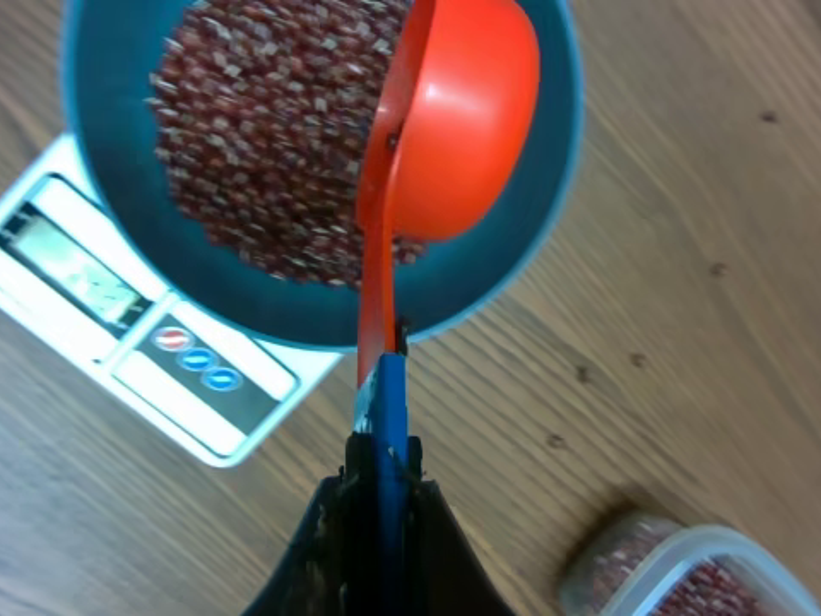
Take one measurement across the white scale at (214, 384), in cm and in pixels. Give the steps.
Physical span ≈ 15.3 cm
Edges: (3, 196), (278, 422)
Span in the image = √((278 - 3)² + (422 - 196)²) = 356 px
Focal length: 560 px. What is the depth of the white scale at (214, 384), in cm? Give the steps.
Distance = focal length × physical span / span in the image = 560 × 15.3 / 356 = 24.1 cm
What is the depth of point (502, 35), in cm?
14.3
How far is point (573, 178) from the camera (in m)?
0.312
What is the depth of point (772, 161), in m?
0.342
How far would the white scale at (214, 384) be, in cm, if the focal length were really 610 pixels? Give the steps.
Distance = focal length × physical span / span in the image = 610 × 15.3 / 356 = 26.2 cm
